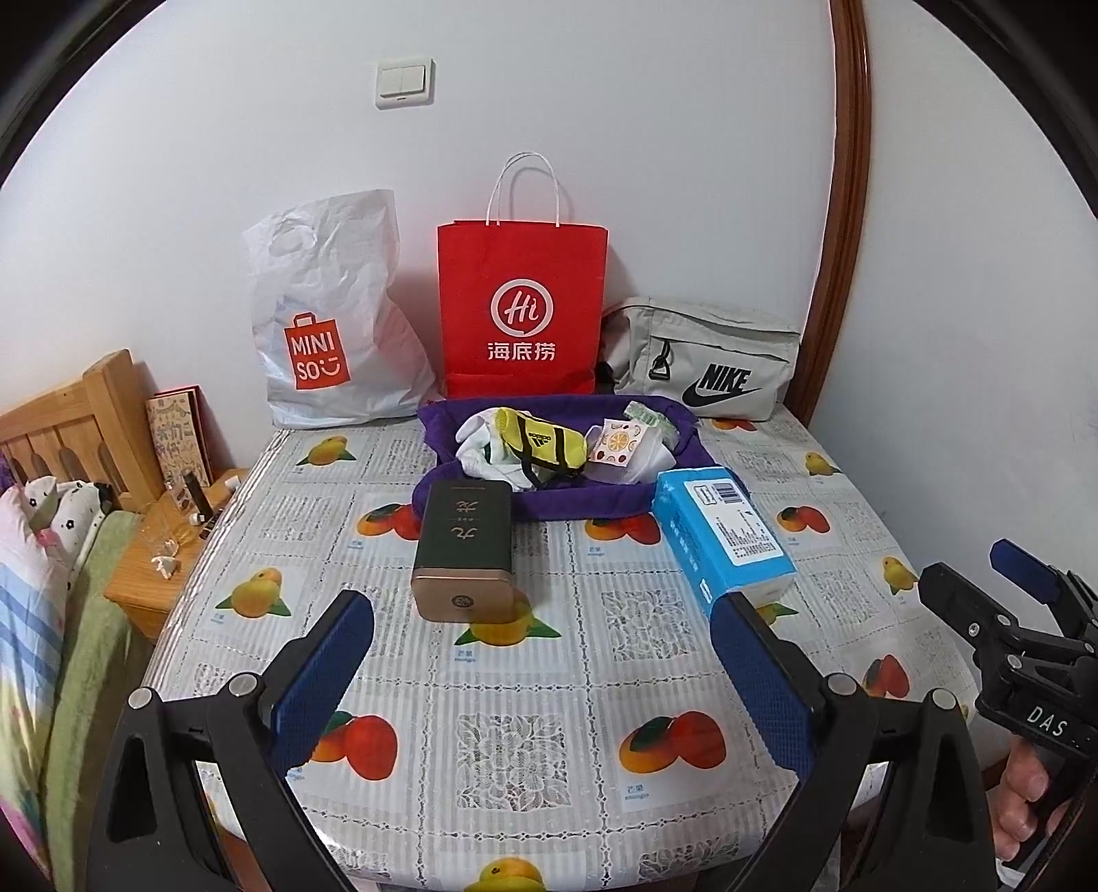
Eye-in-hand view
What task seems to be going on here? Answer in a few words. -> Handling items on a table with grippers
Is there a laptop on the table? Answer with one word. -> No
Which one's nearer, the blue tissue pack at <721, 536> or the red paper bag at <521, 309>? -> The blue tissue pack sits closer.
Determine whether the purple cloth at <569, 497> or the fruit-print packet at <617, 442> is closer to the camera. -> Should be the purple cloth.
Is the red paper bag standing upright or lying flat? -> The red paper bag is standing upright against the wall.
Before I do anything, I need to know how wide the dark green box at <466, 549> is. -> Best guess: 78mm.
